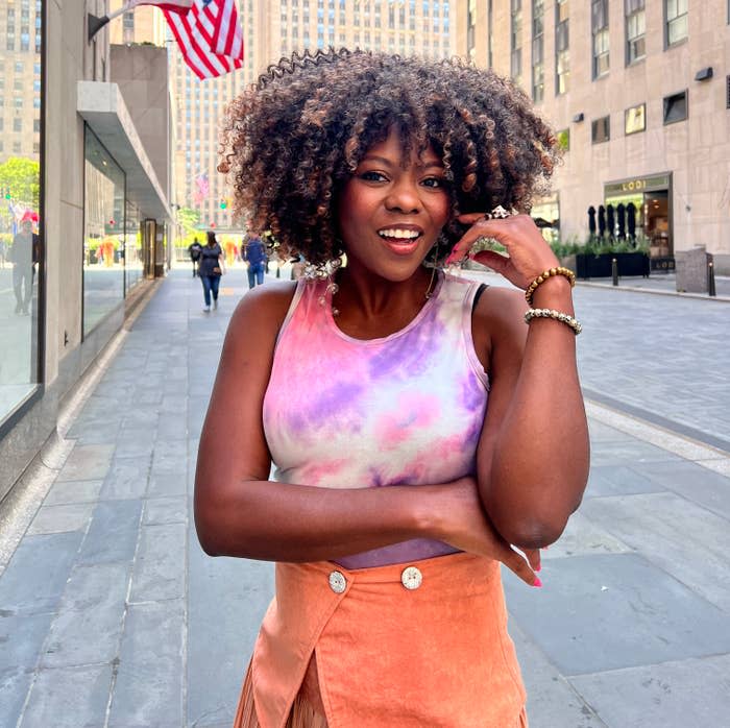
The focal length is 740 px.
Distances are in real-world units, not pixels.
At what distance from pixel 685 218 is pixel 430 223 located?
34.3 meters

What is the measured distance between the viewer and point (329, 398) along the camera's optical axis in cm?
131

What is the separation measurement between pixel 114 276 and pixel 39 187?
8419 millimetres

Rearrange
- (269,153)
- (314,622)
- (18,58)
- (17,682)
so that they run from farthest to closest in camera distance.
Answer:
(18,58)
(17,682)
(269,153)
(314,622)

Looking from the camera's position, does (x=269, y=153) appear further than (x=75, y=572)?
No

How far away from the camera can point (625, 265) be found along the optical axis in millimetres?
28219

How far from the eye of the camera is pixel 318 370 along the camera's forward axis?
1338 millimetres

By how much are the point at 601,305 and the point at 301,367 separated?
18202mm

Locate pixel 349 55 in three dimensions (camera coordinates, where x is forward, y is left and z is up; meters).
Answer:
(1.52, 0.03, 0.63)

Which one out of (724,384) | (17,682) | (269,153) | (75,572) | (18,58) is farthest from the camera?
(724,384)

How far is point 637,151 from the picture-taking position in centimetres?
3538

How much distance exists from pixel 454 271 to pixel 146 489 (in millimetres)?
3785

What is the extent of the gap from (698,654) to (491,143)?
2.36 m

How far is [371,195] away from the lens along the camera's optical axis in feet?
4.53

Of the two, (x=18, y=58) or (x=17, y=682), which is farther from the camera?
(x=18, y=58)

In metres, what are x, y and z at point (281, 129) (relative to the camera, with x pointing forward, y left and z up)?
(1.52, 0.17, 0.48)

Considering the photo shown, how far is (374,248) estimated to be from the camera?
55.0 inches

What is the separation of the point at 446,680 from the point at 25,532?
367 cm

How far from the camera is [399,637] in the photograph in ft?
4.14

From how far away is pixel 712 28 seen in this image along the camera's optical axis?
98.7ft

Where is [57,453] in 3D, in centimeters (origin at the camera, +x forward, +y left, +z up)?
(586, 243, -71)

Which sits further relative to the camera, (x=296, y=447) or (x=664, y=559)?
(x=664, y=559)

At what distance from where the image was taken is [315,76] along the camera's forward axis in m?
1.48
